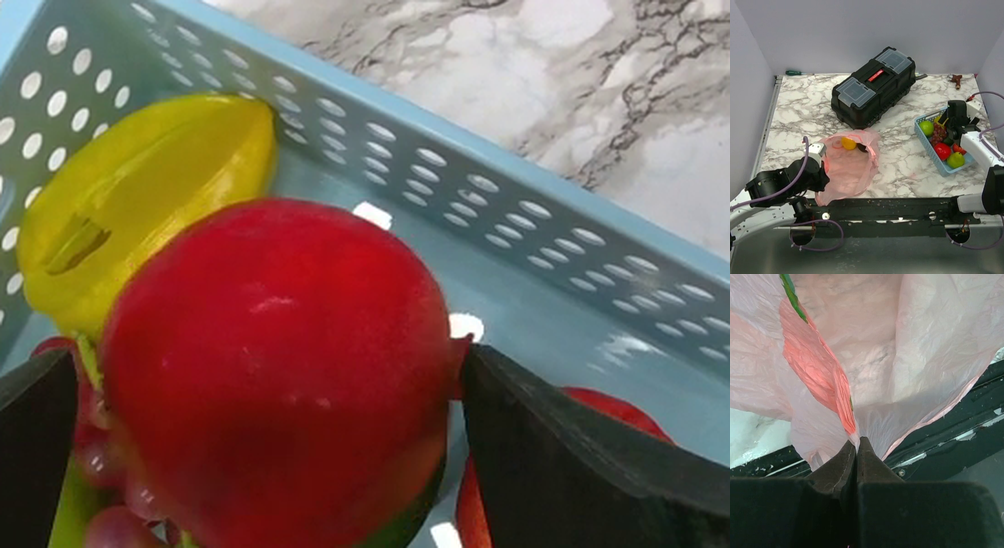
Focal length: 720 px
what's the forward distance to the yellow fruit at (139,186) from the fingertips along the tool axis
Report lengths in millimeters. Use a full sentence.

Depth-wise, along the approach, the yellow fruit at (139,186) lies in front of the fingers by 71 mm.

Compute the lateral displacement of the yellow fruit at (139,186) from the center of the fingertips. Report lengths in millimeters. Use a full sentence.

Measured left/right from the fingertips, the yellow fruit at (139,186) sits 39 mm left.

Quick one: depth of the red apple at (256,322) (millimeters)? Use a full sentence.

The camera is separated from the red apple at (256,322) by 122 mm.

